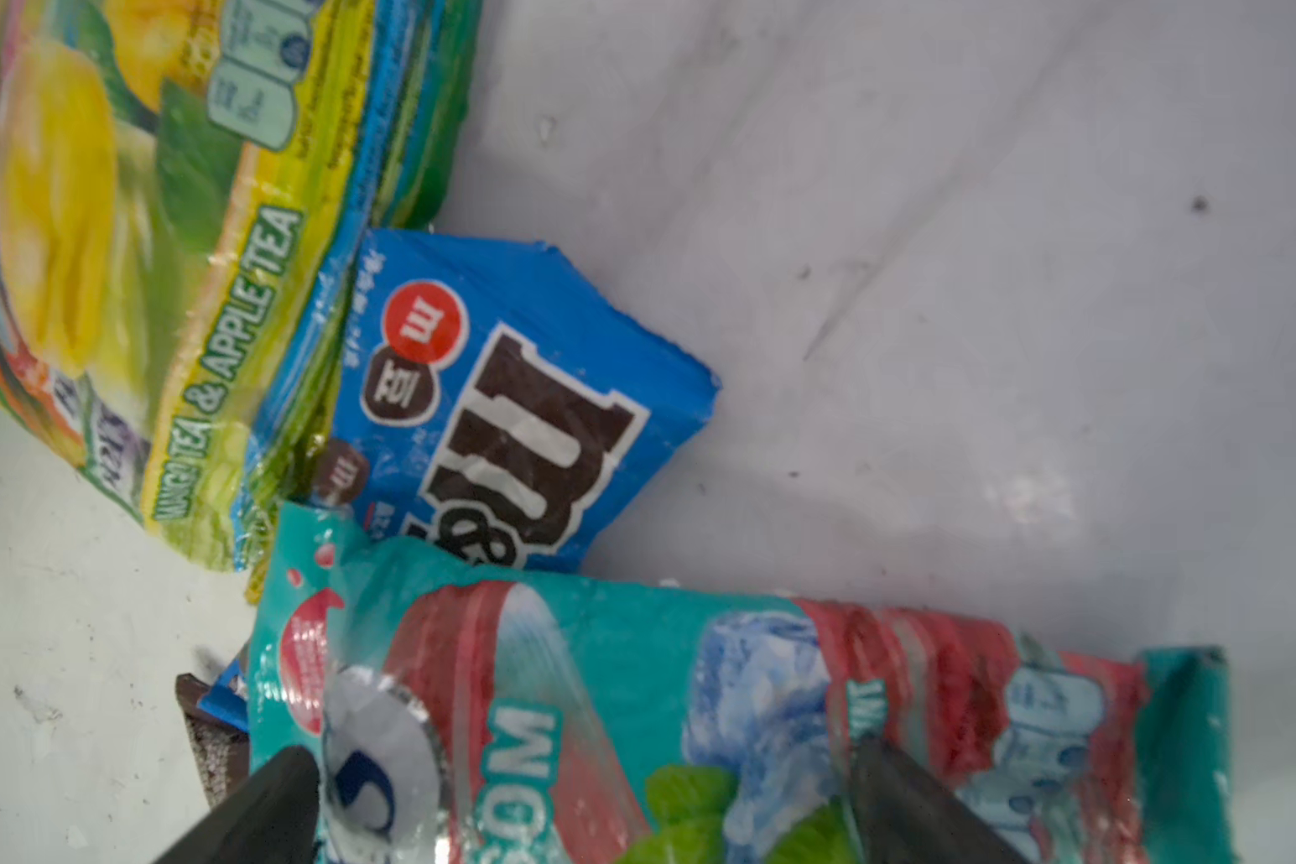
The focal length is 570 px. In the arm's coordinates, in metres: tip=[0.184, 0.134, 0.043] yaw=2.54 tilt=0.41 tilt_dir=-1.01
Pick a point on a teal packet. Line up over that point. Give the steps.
Teal packet: pixel (578, 744)
Where the gripper would land: (570, 768)
Gap right in the image: about 0.003 m
Gap up in the image: about 0.011 m
Image right, in the arm's axes = (cos(yaw), sin(yaw)) = (cos(2.54), sin(2.54)) = (-0.824, 0.566)
Image up, in the arm's axes = (-sin(yaw), cos(yaw)) = (-0.566, -0.824)
Move = gap right * image right + gap up * image up = 0.003 * (-0.824, 0.566) + 0.011 * (-0.566, -0.824) = (-0.009, -0.007) m
Target = tip + move = (0.184, 0.134) + (-0.009, -0.007) = (0.175, 0.127) m
Distance to move = sqrt((-0.009)^2 + (-0.007)^2) = 0.011 m
Already lined up (within 0.02 m)? 0.011 < 0.02, so yes
